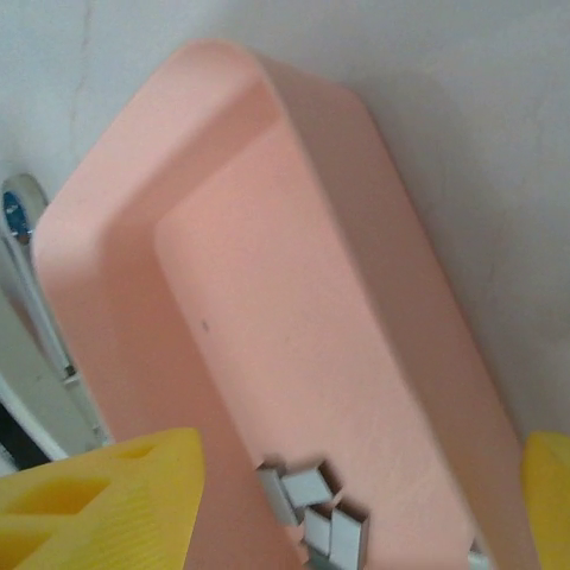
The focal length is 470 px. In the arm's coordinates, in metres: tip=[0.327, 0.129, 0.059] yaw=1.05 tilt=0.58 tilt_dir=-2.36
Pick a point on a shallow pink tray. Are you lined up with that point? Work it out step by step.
Shallow pink tray: pixel (287, 261)
Spot straight below the gripper: (451, 360)
Offset right in the image ≈ -0.058 m
Offset up in the image ≈ 0.020 m
Image right, in the arm's axes = (cos(yaw), sin(yaw)) = (cos(1.05), sin(1.05)) = (0.498, 0.867)
Image up, in the arm's axes = (-sin(yaw), cos(yaw)) = (-0.867, 0.498)
Move = offset right × image right + offset up × image up = -0.058 × (0.498, 0.867) + 0.020 × (-0.867, 0.498) = (-0.046, -0.040) m
Target = tip + move = (0.327, 0.129) + (-0.046, -0.040) = (0.281, 0.089) m
Distance to move = √((-0.046)² + (-0.040)²) = 0.061 m
Lined up (within 0.02 m)? 0.061 ≥ 0.02, so no
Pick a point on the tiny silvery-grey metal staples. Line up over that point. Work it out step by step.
Tiny silvery-grey metal staples: pixel (320, 517)
Spot straight below the gripper: (451, 360)
Offset right in the image ≈ -0.049 m
Offset up in the image ≈ -0.083 m
Image right, in the arm's axes = (cos(yaw), sin(yaw)) = (cos(1.05), sin(1.05)) = (0.498, 0.867)
Image up, in the arm's axes = (-sin(yaw), cos(yaw)) = (-0.867, 0.498)
Move = offset right × image right + offset up × image up = -0.049 × (0.498, 0.867) + (-0.083) × (-0.867, 0.498) = (0.048, -0.084) m
Target = tip + move = (0.327, 0.129) + (0.048, -0.084) = (0.375, 0.045) m
Distance to move = √(0.048² + (-0.084)²) = 0.097 m
Lined up before moving (within 0.02 m)? 0.097 ≥ 0.02, so no
